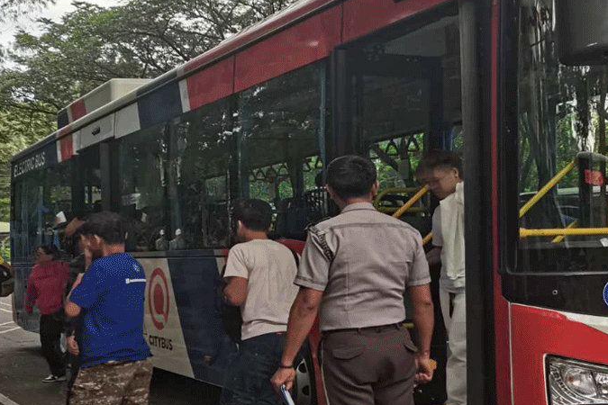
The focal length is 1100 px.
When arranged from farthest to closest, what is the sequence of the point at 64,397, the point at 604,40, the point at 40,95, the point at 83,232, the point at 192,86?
1. the point at 40,95
2. the point at 64,397
3. the point at 192,86
4. the point at 83,232
5. the point at 604,40

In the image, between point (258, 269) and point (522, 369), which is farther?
point (258, 269)

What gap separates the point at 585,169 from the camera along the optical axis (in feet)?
16.1

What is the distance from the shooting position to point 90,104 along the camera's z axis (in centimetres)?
1219

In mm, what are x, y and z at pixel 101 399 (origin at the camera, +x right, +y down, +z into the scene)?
(-1068, 1037, 5783)

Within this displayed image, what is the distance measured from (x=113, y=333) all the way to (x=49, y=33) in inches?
902

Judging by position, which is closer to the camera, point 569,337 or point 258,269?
point 569,337

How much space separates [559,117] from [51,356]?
8.46 meters

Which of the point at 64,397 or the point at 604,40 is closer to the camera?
the point at 604,40

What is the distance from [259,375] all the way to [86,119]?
6.51 meters

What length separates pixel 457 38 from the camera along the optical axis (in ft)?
21.1

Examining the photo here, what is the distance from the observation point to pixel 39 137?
1259 inches

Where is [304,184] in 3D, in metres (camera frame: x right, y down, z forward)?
(0.00, -0.12, 7.15)

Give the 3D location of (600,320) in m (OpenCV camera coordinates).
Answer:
(1.29, 0.52, 4.80)

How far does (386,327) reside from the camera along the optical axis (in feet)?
15.3

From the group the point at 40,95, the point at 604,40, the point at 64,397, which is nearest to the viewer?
the point at 604,40

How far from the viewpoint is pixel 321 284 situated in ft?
15.2

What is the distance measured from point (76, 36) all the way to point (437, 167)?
68.6ft

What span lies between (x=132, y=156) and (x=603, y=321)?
6.50 metres

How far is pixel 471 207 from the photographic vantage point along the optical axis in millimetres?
5246

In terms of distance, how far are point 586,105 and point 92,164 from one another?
7873 mm

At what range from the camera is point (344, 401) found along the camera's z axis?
181 inches

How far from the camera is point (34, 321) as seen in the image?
15.1 metres
